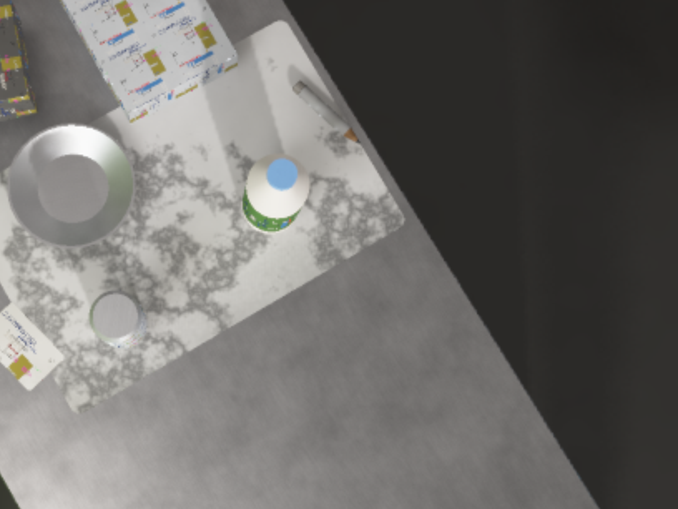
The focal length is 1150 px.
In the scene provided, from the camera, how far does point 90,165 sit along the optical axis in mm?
1290

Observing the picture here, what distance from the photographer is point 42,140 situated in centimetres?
127.3

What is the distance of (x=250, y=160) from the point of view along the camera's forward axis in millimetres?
1317

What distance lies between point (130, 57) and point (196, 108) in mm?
101

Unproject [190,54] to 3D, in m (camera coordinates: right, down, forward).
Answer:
(-0.166, -0.224, 1.271)

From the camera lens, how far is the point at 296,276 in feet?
4.288

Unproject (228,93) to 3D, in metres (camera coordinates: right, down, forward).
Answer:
(-0.128, -0.186, 1.324)

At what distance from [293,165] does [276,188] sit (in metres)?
0.028

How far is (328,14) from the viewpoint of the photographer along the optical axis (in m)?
2.305

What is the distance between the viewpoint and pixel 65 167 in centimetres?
128.6

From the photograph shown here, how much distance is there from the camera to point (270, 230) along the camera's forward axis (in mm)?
1284

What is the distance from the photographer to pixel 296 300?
4.286 feet

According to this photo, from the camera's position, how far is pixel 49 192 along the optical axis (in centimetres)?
128.0

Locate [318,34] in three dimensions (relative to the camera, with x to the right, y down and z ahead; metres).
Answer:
(-0.042, -0.443, 2.297)

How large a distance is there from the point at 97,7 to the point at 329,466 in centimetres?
57.5
